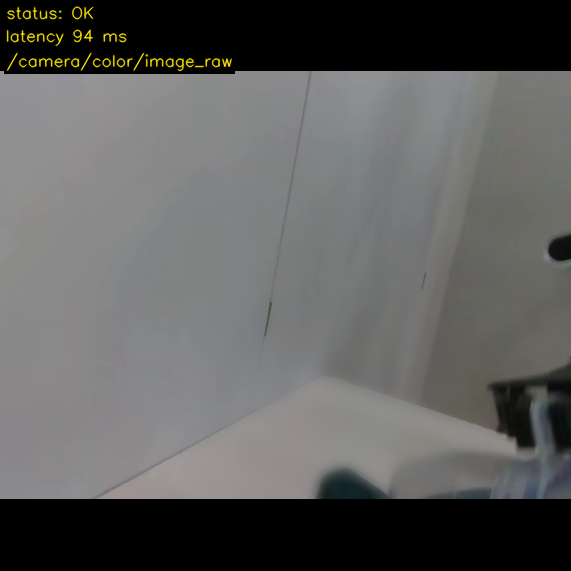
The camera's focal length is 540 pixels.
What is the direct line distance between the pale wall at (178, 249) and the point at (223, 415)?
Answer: 231 mm
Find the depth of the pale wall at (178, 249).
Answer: 467 mm
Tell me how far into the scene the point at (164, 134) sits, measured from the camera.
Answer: 419 mm
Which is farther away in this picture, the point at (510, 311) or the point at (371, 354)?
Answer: the point at (510, 311)
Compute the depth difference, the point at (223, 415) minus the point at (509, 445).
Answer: -124 mm
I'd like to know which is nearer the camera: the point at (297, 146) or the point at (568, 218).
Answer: the point at (297, 146)
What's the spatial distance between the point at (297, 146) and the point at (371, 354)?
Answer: 576 mm
